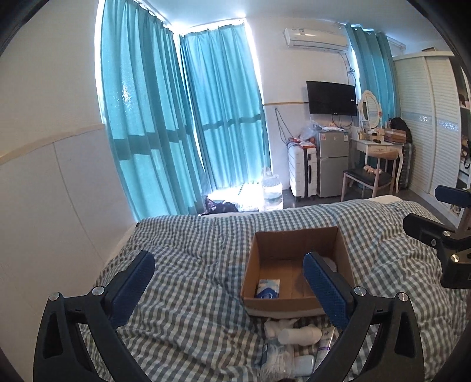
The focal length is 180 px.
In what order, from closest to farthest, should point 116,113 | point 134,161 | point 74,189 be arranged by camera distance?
point 74,189 < point 116,113 < point 134,161

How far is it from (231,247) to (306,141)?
72.50 inches

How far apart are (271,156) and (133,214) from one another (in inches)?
74.34

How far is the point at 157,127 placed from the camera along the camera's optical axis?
130.3 cm

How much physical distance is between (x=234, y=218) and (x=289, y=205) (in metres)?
1.525

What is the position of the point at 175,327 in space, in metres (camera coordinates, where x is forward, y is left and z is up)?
(0.289, 0.107, -0.253)

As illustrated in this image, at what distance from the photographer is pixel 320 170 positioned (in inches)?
73.31

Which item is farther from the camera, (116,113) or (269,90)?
(269,90)

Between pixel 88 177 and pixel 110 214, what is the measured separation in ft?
0.690

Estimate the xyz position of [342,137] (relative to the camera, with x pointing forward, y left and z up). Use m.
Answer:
(1.686, -1.307, 0.741)

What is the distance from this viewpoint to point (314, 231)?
0.402 metres

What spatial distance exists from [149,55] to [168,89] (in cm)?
43.0

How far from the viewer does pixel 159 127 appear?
1.341 metres

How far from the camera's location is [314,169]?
185.9 cm

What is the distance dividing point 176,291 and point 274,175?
1.713 meters

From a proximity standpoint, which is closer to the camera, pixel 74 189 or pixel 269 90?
pixel 74 189

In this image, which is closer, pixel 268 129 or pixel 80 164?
pixel 80 164

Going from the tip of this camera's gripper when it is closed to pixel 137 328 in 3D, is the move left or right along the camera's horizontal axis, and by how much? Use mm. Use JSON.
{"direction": "left", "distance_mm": 197}

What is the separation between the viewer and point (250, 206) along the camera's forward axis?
207.6cm

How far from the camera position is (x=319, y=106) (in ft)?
6.003

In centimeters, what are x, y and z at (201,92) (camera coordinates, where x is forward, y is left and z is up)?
(206.2, 35.6, 144.8)

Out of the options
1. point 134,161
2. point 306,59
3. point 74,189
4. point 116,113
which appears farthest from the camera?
point 306,59

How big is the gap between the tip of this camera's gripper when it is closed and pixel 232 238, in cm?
47.5

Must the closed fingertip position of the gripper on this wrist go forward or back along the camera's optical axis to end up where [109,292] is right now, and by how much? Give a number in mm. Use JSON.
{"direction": "back", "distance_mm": 70}

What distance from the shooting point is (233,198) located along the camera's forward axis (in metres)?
2.224

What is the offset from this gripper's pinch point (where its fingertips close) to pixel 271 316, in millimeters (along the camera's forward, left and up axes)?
(179, -87, -200)

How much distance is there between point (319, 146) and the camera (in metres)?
1.787
